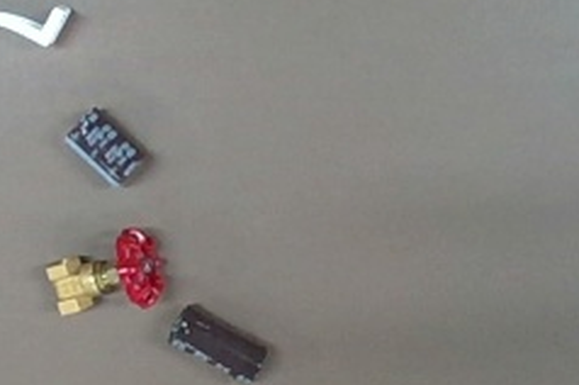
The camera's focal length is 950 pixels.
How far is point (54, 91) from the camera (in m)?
0.62
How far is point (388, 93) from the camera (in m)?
0.61
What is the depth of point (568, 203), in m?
0.62
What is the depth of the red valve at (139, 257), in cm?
60.9
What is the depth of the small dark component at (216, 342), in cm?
62.0
